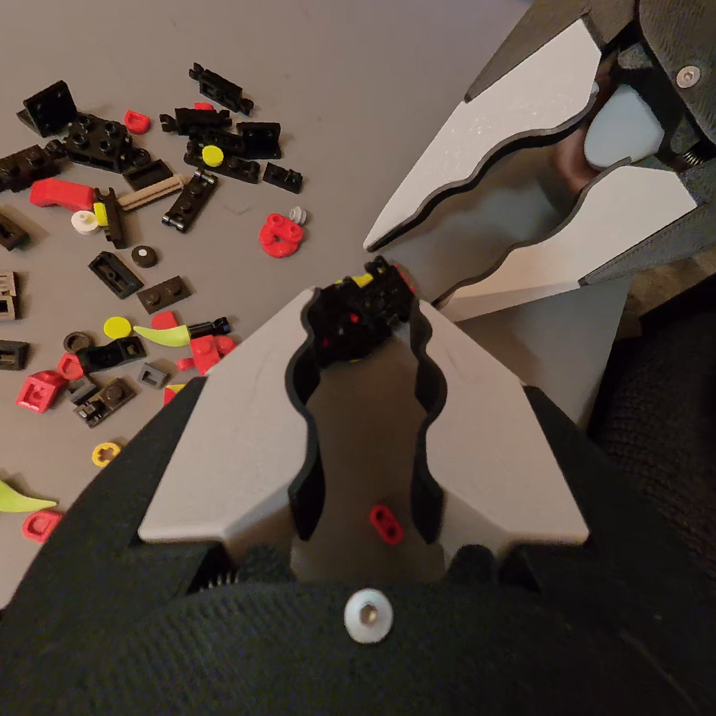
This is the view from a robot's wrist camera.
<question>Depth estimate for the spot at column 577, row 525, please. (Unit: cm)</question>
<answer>6.4 centimeters</answer>
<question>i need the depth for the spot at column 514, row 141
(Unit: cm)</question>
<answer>13.4 centimeters</answer>
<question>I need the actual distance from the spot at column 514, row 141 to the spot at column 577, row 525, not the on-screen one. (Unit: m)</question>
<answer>0.125 meters</answer>
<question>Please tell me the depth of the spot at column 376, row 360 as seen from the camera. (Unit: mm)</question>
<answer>177 millimeters</answer>
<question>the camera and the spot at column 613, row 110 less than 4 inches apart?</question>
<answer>no</answer>
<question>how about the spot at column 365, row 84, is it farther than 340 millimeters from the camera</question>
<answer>no</answer>
